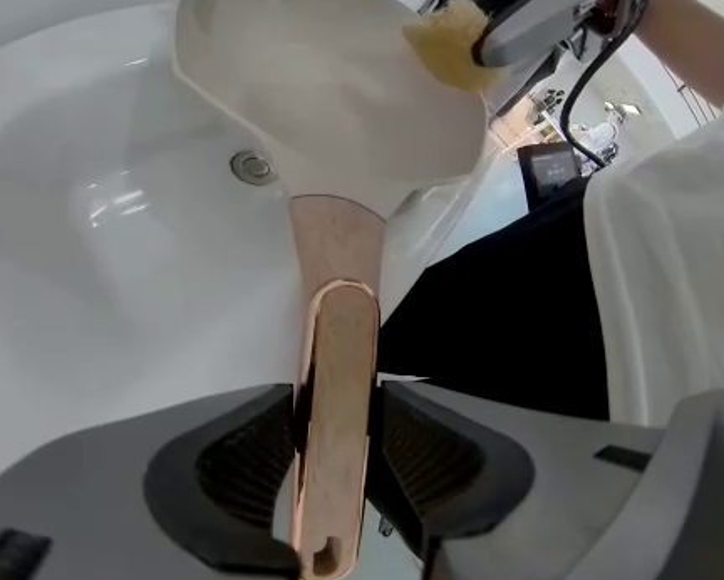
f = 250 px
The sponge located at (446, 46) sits 11.5 centimeters from the camera.
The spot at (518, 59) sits 11.2 centimeters from the camera.
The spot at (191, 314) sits 20.6 centimeters from the camera.
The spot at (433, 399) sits 8.0 centimeters from the camera.
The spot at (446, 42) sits 11.3 centimeters from the camera.
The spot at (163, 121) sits 20.1 centimeters from the camera.
